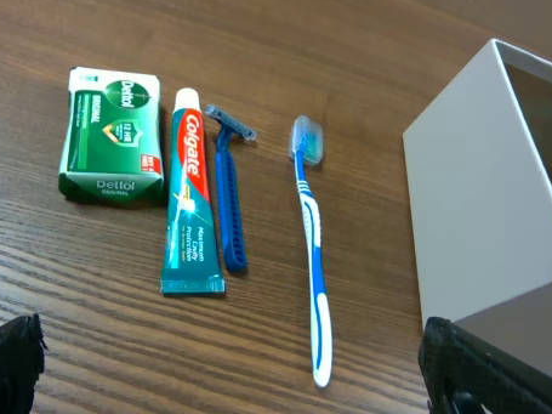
Question: Specify the displacement of the fingertips to the box seen at [512, 140], resolved along the gripper's left-right, up-down and forward-back axes. [inches]
Answer: 6.1 in to the right / 0.2 in up / 5.4 in forward

Question: is it lined up with the green-and-white Dettol soap pack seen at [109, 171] within 1 in or not
Answer: No

Question: If the end effector travels 10 in straight along where it's pointed, does it stop short of the blue plastic disposable razor seen at [234, 250]?
Answer: No

Question: is the toothbrush seen at [307, 130] more right than the gripper fingers
Answer: Yes

